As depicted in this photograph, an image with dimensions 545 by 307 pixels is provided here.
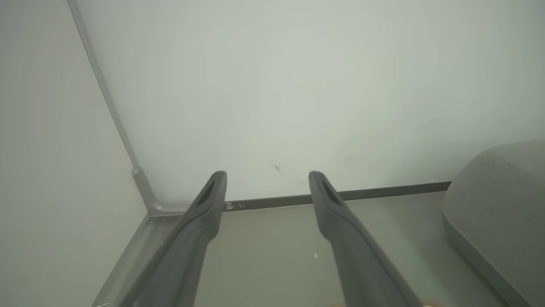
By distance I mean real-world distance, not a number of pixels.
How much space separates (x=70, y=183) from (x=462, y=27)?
3.531ft

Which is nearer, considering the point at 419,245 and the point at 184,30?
the point at 184,30

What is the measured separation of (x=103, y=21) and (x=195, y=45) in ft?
0.764

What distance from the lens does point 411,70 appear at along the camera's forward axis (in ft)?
1.985

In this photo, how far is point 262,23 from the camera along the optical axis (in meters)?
0.530

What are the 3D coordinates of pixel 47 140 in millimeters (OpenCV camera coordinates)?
(-454, -15, 398)

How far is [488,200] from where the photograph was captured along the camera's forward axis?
1.507 ft

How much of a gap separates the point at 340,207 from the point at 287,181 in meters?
0.696

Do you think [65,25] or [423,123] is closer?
[65,25]

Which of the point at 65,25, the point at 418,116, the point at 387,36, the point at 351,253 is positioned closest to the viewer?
the point at 351,253

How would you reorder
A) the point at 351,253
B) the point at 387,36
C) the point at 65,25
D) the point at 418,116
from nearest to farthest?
the point at 351,253 < the point at 65,25 < the point at 387,36 < the point at 418,116

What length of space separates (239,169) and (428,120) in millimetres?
664

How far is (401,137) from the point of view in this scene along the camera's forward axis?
0.711 m

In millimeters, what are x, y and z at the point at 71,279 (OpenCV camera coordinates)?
(-435, 286, 423)

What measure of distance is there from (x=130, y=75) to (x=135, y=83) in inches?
0.97

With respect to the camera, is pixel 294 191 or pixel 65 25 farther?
pixel 294 191

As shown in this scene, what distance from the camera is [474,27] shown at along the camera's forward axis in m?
0.549

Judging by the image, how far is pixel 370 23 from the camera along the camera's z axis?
1.777 ft

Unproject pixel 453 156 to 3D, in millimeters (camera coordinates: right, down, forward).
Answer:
(690, 34, 761)

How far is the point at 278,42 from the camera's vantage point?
0.554 m

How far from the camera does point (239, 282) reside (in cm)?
56.7

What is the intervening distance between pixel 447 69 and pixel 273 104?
1.772ft

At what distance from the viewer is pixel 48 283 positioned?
37.2cm
